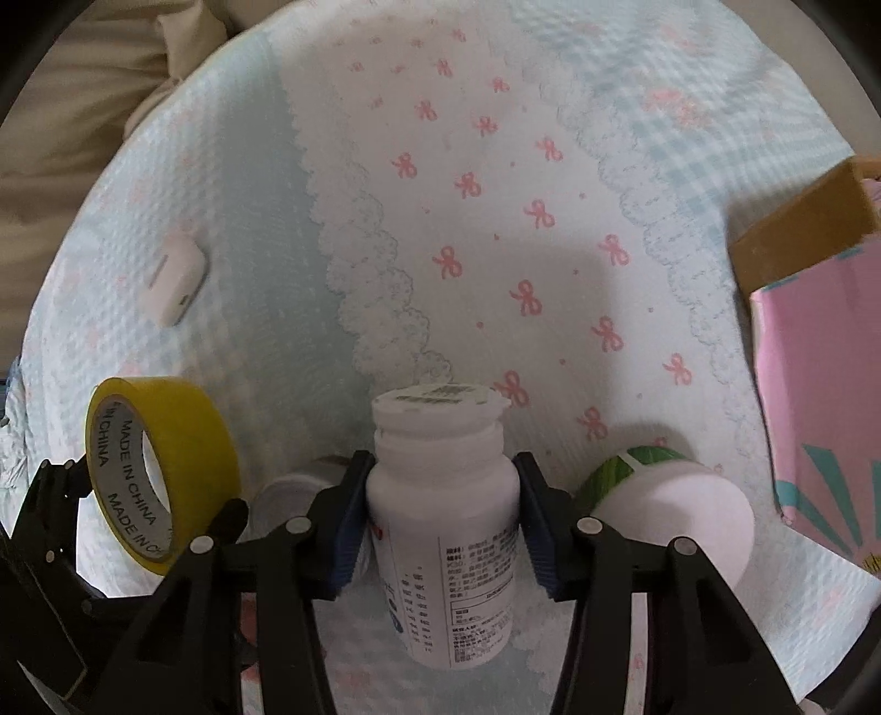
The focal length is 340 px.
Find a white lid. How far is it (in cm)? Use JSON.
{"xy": [420, 411], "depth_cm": 8.1}
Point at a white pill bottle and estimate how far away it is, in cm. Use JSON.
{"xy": [441, 487], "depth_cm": 8.1}
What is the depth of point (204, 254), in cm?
15.8
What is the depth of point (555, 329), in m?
0.122
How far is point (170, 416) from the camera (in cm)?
8.7
